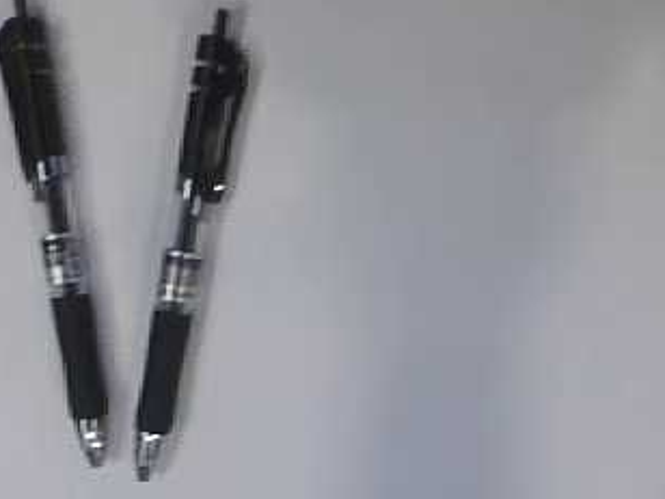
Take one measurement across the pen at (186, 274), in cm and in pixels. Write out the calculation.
Physical span ~ 13.7 cm
Opposite edges: (155, 465), (228, 24)
Span in pixels = sqrt((228 - 155)**2 + (465 - 24)**2) = 447 px
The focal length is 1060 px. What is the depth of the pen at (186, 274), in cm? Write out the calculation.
Distance from the camera = focal length * physical span / span in pixels = 1060 * 13.7 / 447 = 32.5 cm
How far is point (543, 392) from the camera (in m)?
0.32
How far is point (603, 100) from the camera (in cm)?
31.7
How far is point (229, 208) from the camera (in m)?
0.33
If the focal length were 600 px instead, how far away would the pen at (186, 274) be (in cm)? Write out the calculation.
Distance from the camera = focal length * physical span / span in pixels = 600 * 13.7 / 447 = 18.4 cm
